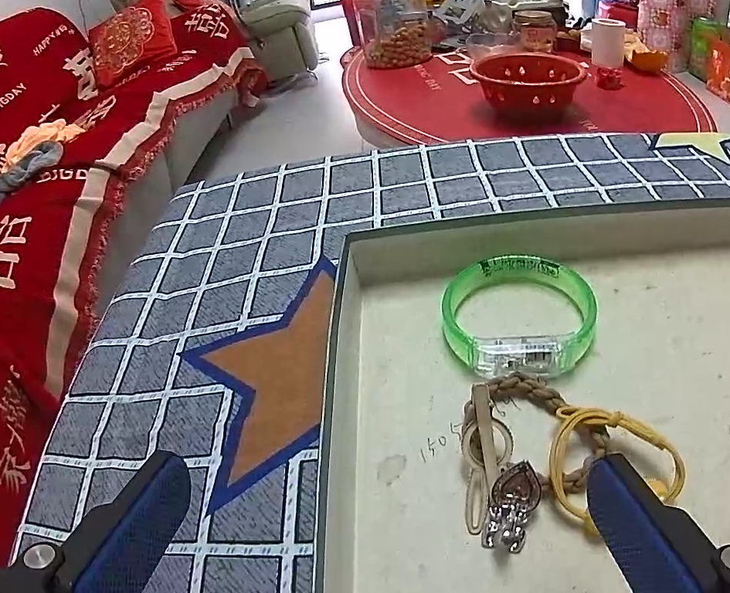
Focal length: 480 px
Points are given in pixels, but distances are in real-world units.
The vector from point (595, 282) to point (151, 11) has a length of 2085 mm.
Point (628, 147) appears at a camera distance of 340 mm.
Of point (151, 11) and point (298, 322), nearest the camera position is point (298, 322).
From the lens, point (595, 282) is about 231 mm away.
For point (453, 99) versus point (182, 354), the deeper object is point (453, 99).
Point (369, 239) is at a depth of 249 mm.
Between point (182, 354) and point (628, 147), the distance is 368 mm.
